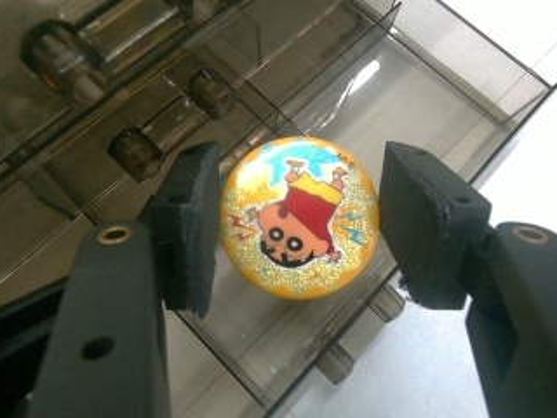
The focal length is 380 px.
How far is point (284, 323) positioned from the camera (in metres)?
0.133

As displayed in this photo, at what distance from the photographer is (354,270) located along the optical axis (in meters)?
0.094

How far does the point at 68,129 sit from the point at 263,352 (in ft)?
0.301

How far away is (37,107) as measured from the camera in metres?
0.068

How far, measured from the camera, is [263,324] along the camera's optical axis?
0.433 ft

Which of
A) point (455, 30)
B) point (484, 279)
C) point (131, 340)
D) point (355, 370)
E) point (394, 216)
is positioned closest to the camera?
point (131, 340)

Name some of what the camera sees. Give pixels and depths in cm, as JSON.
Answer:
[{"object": "shiny cartoon ball", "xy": [300, 216], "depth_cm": 9.2}]

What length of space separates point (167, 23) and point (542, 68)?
0.573 ft

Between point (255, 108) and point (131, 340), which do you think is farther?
point (255, 108)

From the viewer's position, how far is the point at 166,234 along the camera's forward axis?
2.91 inches

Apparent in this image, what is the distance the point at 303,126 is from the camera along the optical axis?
6.07 inches

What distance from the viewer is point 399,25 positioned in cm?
17.3

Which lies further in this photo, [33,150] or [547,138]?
[547,138]

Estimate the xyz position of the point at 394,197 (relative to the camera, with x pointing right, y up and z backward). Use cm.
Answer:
(2.9, 0.3, -9.4)

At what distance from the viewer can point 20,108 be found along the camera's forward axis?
0.217ft

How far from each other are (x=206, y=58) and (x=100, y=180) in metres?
0.042

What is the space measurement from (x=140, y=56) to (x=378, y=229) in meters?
0.068

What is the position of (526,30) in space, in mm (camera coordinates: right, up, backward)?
(115, 83, -175)
